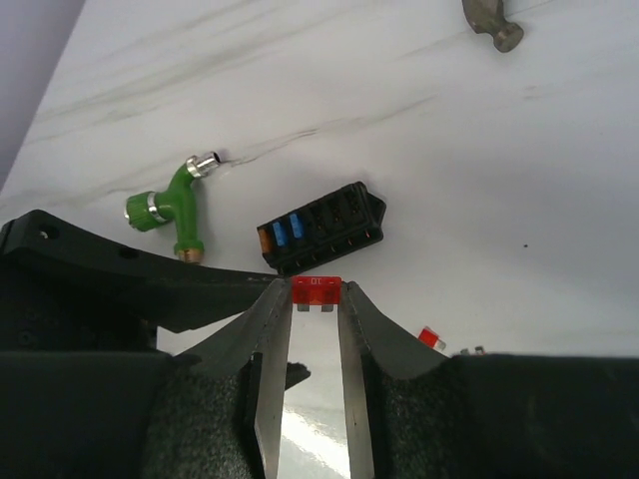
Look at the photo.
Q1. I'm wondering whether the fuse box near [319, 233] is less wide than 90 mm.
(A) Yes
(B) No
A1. A

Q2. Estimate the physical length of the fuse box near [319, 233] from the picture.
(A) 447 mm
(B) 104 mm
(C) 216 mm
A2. B

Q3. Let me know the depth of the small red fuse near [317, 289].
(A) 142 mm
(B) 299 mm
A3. A

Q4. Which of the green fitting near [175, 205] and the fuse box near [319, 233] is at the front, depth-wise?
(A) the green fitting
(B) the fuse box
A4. B

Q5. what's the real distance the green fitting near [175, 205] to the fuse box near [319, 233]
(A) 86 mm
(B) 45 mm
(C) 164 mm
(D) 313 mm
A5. C

